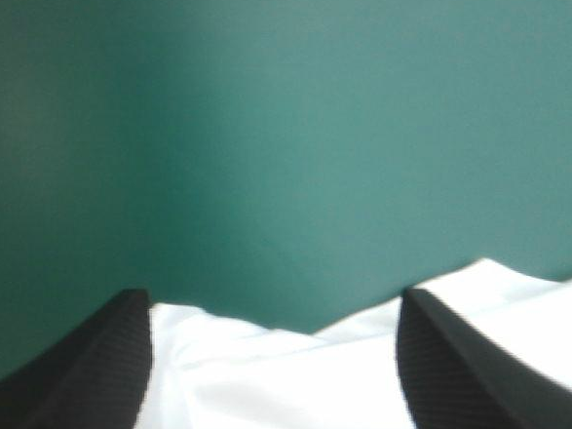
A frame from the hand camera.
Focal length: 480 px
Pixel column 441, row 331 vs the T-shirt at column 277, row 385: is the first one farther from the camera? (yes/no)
no
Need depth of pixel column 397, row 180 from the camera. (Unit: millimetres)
269 millimetres
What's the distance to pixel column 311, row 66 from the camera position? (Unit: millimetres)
280 millimetres
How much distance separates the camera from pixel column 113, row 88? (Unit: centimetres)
27.6 centimetres
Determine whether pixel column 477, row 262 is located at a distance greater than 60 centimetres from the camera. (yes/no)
no
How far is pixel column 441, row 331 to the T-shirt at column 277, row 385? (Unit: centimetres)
16.7 centimetres
